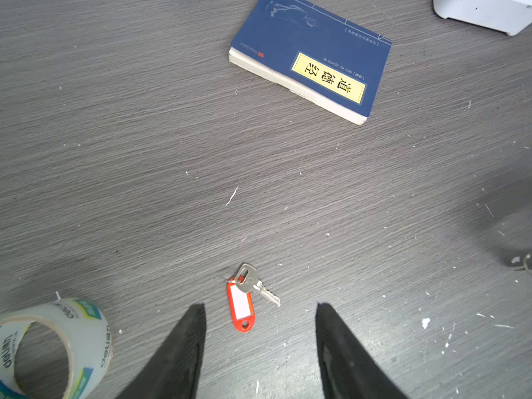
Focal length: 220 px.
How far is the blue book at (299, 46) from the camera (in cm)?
27.4
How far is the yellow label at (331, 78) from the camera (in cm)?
26.6
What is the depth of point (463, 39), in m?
0.330
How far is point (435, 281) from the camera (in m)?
0.246
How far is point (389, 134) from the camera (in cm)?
28.2
